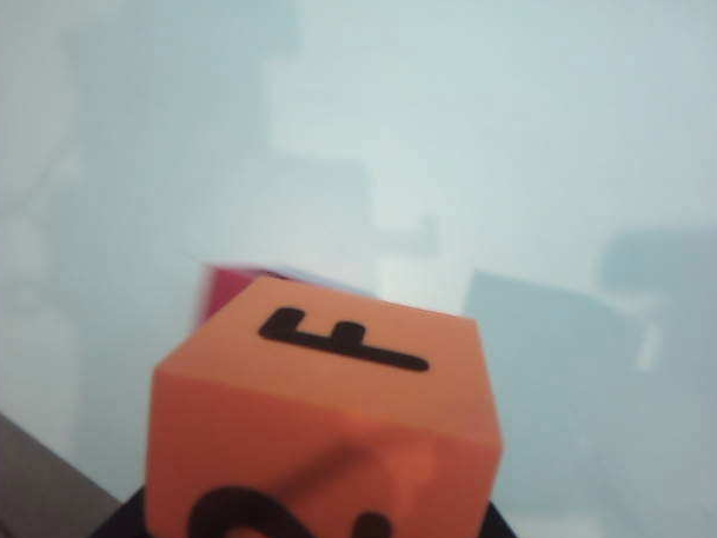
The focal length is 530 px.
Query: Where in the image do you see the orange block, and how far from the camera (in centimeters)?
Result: <327, 426>, 7.7 cm
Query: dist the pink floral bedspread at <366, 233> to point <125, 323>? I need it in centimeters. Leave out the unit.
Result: pink floral bedspread not found
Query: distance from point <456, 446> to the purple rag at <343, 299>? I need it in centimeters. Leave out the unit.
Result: can't see any purple rag
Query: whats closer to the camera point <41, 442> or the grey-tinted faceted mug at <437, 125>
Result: not visible
